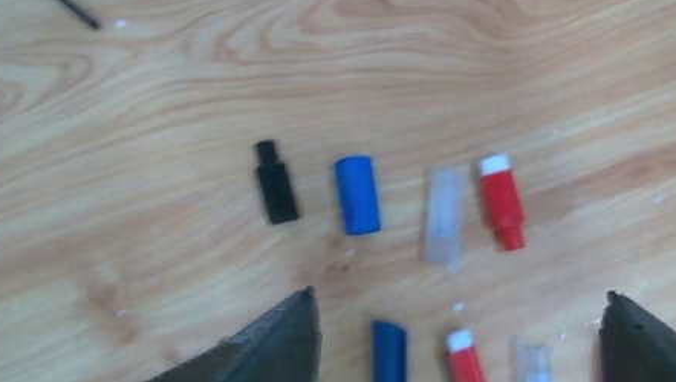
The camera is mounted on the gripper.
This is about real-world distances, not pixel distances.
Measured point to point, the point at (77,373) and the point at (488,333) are 163 mm apart.
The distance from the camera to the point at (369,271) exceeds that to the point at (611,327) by 143 mm.
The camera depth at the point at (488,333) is 272 mm.
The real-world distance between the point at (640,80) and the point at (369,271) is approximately 152 mm.
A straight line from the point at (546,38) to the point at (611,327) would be 191 mm long.
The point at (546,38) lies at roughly 295 mm from the camera.
